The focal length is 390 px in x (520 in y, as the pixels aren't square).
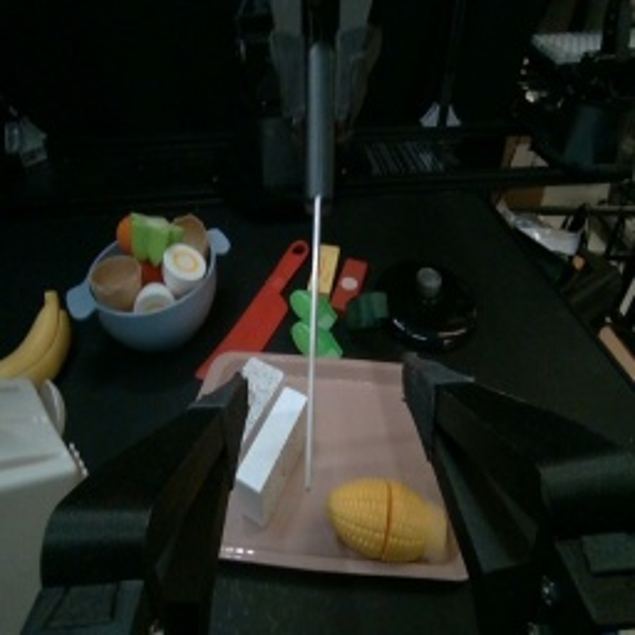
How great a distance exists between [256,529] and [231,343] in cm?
17.5

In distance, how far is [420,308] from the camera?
451 mm

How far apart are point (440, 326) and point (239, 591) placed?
0.286m

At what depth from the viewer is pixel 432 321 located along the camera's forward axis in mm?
439

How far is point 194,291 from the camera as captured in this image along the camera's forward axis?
392 millimetres

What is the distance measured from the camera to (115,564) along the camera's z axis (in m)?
0.068

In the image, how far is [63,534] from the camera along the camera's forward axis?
6.9 cm

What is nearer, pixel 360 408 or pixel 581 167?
pixel 360 408

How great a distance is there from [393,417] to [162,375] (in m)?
0.235

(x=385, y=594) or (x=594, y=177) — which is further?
(x=594, y=177)

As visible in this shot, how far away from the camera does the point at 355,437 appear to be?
0.353 meters

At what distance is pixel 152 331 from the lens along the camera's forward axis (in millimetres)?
380

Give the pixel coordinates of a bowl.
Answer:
[145,281]

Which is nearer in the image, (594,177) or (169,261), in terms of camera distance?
(169,261)

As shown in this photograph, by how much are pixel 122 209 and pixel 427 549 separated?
1.863 feet

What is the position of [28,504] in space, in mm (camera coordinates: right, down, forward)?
(-140, 67, 185)

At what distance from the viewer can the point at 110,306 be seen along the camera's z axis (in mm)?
373

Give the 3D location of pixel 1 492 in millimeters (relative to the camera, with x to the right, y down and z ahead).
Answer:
(-144, 59, 175)
